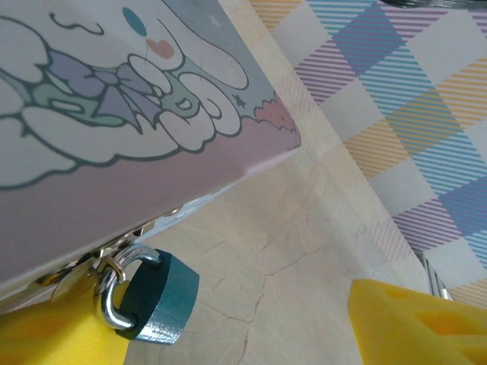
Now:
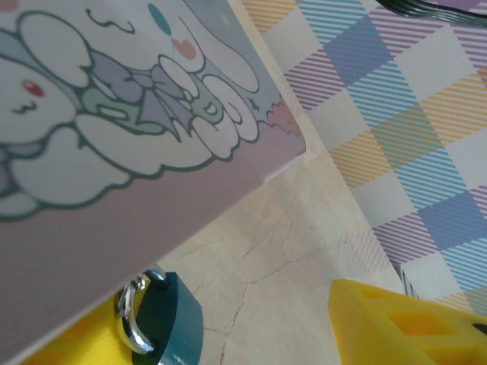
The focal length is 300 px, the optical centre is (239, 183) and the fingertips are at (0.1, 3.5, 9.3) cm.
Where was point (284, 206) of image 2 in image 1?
[299, 200]
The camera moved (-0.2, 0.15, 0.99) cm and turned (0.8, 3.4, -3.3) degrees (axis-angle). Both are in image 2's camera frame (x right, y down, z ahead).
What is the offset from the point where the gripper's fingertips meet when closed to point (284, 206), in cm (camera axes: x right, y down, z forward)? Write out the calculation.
Same point in image 1: (299, 200)
Lens distortion: small
With the camera's turn undone = (299, 200) rotated by (-0.8, -3.4, 3.3) degrees = (280, 207)
Disparity in x = 280 - 284 = -4 px, too small to triangulate
Depth ≈ 26.8 cm
Right of the camera = (x - centre x) · depth / focal length = (284 - 239) · 26.8 / 300 = 4.0 cm
Down from the camera = (y - centre y) · depth / focal length = (206 - 183) · 26.8 / 300 = 2.1 cm
Offset = (right, down, depth) - fingertips = (4.0, 2.1, 26.8) - (0.1, 3.5, 9.3) = (3.9, -1.4, 17.5) cm
Between the fingers? no
